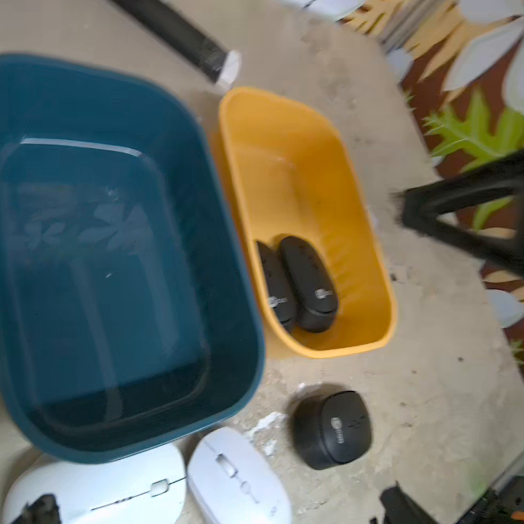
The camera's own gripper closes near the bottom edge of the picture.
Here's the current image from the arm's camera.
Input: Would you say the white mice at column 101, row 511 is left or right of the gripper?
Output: left
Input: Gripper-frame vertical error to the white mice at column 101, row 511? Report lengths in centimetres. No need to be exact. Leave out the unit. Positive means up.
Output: -10
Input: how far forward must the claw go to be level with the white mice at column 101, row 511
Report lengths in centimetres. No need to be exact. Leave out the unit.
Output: 7
